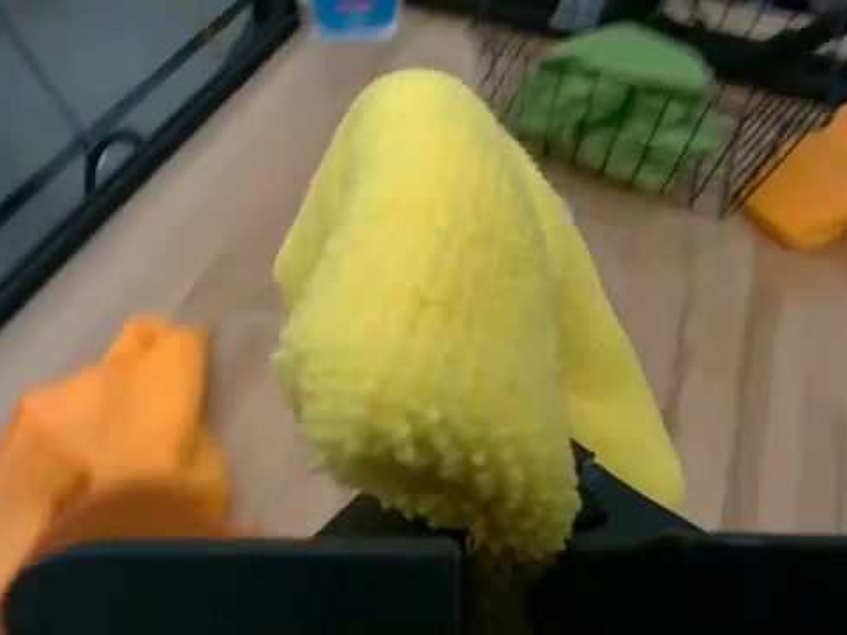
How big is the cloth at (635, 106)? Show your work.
Actual size ≈ 18.7 cm
Edge pixels: (539, 62), (720, 145)
Size in pixels = sqrt((720 - 539)^2 + (145 - 62)^2) = 199 px
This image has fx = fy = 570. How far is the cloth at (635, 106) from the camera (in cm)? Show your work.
Distance from the camera = focal length * actual size / size in pixels = 570 * 18.7 / 199 = 53.6 cm
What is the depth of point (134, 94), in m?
1.982
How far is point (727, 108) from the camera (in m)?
0.620
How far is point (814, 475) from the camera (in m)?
0.398
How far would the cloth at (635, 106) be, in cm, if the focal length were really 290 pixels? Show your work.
Distance from the camera = focal length * actual size / size in pixels = 290 * 18.7 / 199 = 27.3 cm
